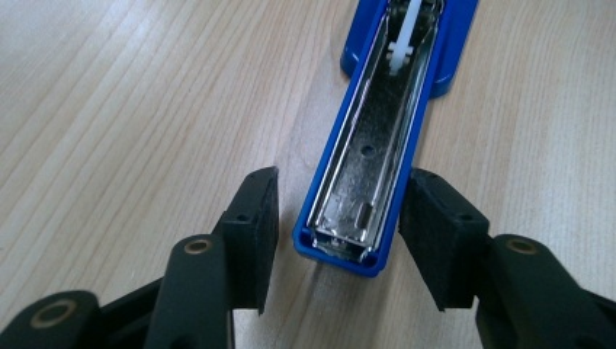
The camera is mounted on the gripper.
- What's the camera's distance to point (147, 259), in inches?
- Roughly 4.7 in from the viewpoint.
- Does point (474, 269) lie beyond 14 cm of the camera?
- no
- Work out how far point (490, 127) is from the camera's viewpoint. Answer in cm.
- The depth is 13.2 cm.
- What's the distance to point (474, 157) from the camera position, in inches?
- It's 5.0 in away.
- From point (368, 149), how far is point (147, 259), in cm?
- My estimate is 9.2 cm.
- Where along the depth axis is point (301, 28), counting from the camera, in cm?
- Estimated at 15.5 cm.
